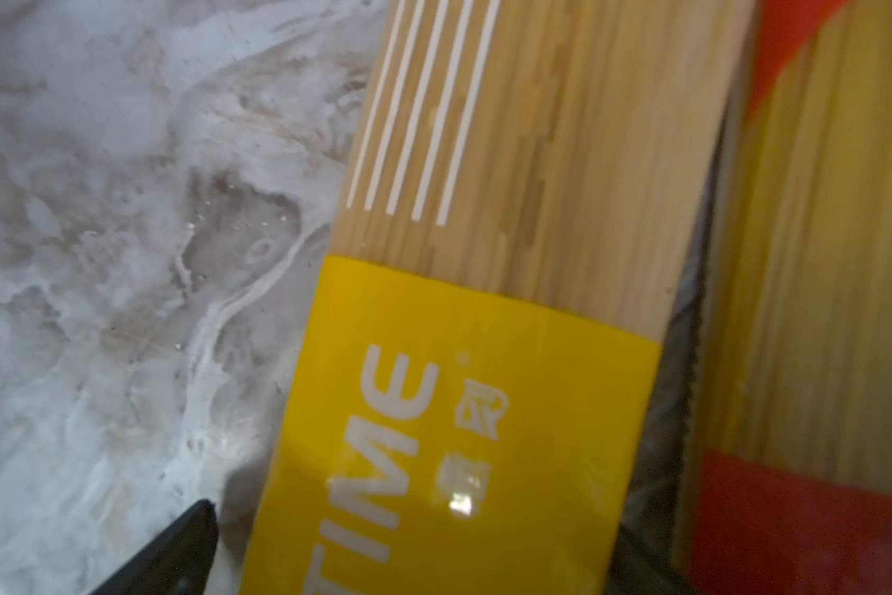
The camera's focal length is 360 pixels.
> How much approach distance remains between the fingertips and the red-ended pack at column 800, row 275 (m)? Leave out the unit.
0.007
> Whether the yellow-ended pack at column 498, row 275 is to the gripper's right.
yes
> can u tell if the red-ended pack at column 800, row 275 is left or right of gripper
right
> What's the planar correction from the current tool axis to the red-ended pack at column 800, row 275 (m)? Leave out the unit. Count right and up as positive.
0.085, 0.061
